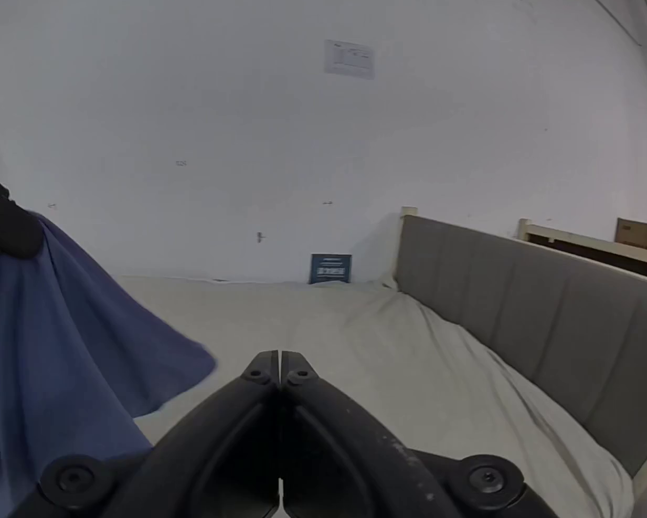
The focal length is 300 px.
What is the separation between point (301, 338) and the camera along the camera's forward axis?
0.752 meters

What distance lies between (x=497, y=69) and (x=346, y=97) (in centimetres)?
96.2

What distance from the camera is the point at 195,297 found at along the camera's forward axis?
938 millimetres

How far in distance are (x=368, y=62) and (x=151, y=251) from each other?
1.247 metres

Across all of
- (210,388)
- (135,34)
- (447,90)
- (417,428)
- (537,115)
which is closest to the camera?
(417,428)

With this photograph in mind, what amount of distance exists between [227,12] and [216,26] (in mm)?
83

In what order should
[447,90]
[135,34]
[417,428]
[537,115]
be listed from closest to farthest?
1. [417,428]
2. [135,34]
3. [447,90]
4. [537,115]

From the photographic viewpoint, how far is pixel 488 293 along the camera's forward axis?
68.9 centimetres

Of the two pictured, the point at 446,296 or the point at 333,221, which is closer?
the point at 446,296

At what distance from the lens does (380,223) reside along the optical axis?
129.6 centimetres

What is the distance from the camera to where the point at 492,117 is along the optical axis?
130.4 cm

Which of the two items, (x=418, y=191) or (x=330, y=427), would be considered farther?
(x=418, y=191)

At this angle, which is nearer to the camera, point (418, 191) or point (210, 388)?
point (210, 388)

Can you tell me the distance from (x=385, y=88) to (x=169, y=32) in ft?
3.241

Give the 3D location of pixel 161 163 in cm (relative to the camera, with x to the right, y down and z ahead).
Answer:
(-64.5, -37.6, 102.9)

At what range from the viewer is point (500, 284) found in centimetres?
65.0

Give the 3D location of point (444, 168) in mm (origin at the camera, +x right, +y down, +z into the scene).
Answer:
(583, -413, 1305)

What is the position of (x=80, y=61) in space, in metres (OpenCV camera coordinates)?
(-1.068, -0.860, 0.807)

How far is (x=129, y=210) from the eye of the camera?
40.96 inches

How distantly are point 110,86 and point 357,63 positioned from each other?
108.6cm

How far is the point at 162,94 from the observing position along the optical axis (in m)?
0.958

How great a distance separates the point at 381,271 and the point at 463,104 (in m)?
0.924

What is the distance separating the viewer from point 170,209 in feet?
3.549
